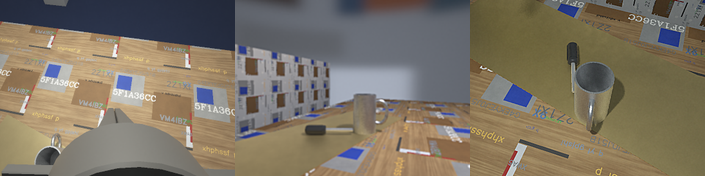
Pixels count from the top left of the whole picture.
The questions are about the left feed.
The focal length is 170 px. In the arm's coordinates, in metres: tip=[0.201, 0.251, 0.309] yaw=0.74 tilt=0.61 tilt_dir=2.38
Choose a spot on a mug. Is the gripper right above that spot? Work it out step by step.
Mug: pixel (49, 153)
Where the gripper would land if it went straight down: (113, 142)
Error right in the image: about -0.184 m
Error up in the image: about -0.034 m
Image right, in the arm's axes = (cos(yaw), sin(yaw)) = (cos(0.74), sin(0.74)) = (0.738, 0.674)
Image up, in the arm's axes = (-sin(yaw), cos(yaw)) = (-0.674, 0.738)
Move = error right * image right + error up * image up = -0.184 * (0.738, 0.674) + (-0.034) * (-0.674, 0.738) = (-0.113, -0.149) m
Goal = tip + move = (0.201, 0.251) + (-0.113, -0.149) = (0.088, 0.102) m
Distance to move = sqrt((-0.113)^2 + (-0.149)^2) = 0.187 m
Lined up (within 0.02 m)? 0.187 >= 0.02, so no
